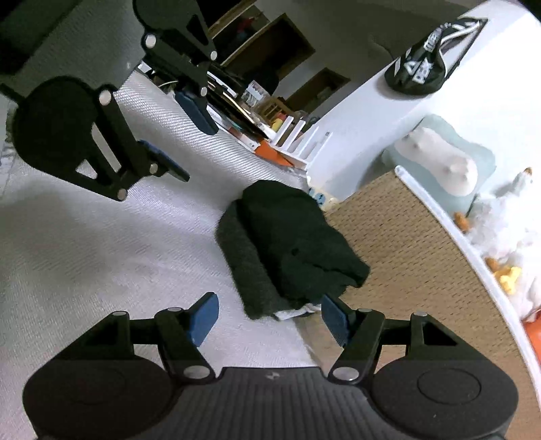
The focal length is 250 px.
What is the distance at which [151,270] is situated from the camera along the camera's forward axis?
319 mm

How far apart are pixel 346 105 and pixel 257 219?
1.861 feet

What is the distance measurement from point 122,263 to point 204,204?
23.0 centimetres

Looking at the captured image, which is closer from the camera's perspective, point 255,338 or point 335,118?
point 255,338

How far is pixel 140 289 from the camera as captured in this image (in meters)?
0.284

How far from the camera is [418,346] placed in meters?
0.061

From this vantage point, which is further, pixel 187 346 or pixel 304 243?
pixel 304 243

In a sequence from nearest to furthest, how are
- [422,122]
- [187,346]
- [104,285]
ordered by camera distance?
1. [187,346]
2. [104,285]
3. [422,122]

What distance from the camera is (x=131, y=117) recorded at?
302mm

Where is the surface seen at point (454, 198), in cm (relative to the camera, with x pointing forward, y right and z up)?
(50.5, 45.4, 10.1)

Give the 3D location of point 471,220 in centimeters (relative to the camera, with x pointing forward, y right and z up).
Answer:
(48.5, 49.5, 4.6)

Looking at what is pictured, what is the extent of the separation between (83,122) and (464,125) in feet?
2.915

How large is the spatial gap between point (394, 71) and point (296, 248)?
68.5 cm

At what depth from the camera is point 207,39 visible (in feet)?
0.365

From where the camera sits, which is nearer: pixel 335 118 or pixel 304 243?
pixel 304 243

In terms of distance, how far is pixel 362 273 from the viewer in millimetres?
471

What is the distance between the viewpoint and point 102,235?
0.283m

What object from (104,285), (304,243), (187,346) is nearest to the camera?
(187,346)

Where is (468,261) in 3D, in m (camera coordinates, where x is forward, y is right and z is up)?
(0.415, 0.417, -0.047)

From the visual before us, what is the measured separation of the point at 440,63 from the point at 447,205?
1.527 feet

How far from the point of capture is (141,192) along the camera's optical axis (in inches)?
15.47

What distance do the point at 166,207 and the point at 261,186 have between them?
0.178m

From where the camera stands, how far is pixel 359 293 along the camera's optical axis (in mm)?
525
